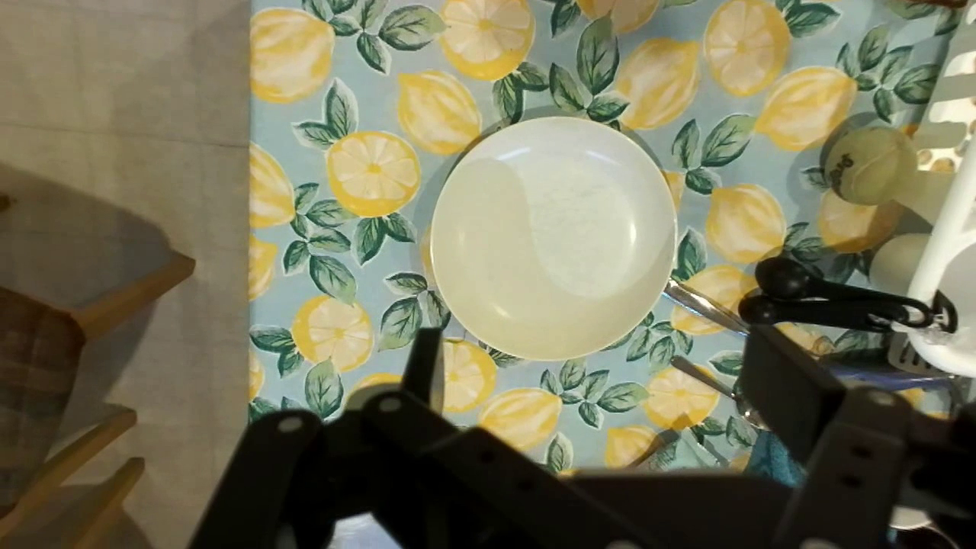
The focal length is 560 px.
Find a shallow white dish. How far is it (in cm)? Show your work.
Position in the image: (553, 229)
Endpoints: (431, 238), (675, 238)
Size in the image = 675 − 431 = 244 px
Real size ≈ 21.5 cm
Distance from the camera = focal length × real size / size in the image = 560 × 21.5 / 244 = 49.3 cm
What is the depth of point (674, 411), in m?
0.575
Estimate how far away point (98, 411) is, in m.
1.353
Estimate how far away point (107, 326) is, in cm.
91.5
